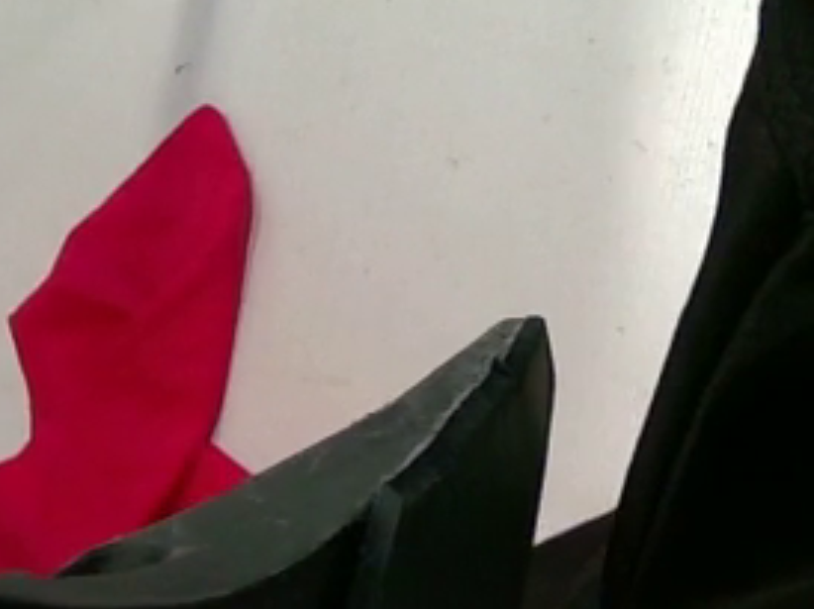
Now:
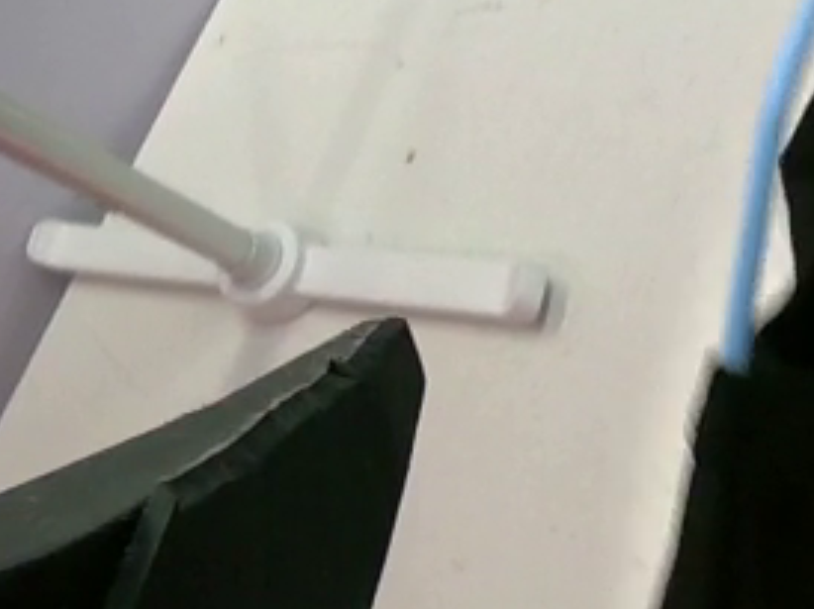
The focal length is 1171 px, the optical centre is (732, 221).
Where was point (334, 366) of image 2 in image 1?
on the gripper
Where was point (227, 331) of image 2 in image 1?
out of view
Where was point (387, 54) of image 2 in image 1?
out of view
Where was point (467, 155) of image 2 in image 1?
out of view
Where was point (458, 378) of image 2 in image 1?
out of view
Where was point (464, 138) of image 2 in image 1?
out of view
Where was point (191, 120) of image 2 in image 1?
out of view
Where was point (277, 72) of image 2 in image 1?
out of view
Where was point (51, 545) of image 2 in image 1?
on the gripper
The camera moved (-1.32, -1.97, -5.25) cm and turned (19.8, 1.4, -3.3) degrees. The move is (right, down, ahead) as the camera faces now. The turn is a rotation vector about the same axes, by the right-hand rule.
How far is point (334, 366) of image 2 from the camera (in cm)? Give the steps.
Match in image 1: it moves with the camera, so can't triangulate
Depth ≈ 12.6 cm
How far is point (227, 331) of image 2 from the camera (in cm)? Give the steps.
Match in image 1: out of view, so can't triangulate
Depth ≈ 69.0 cm
